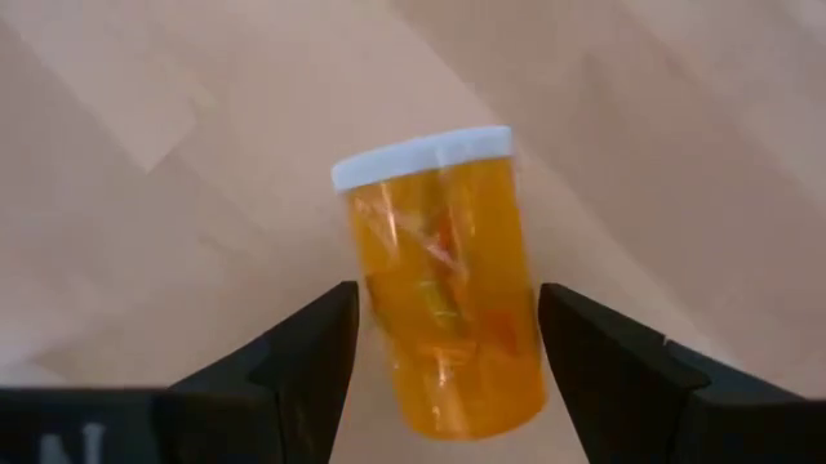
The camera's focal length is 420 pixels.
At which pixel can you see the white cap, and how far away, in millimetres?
(x=420, y=154), 89 millimeters

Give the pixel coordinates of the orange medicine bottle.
(x=444, y=284)

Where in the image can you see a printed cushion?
I can't find the printed cushion in this picture.

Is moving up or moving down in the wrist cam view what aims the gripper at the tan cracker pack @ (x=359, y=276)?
I can't answer that: there isn't a tan cracker pack in the photo.

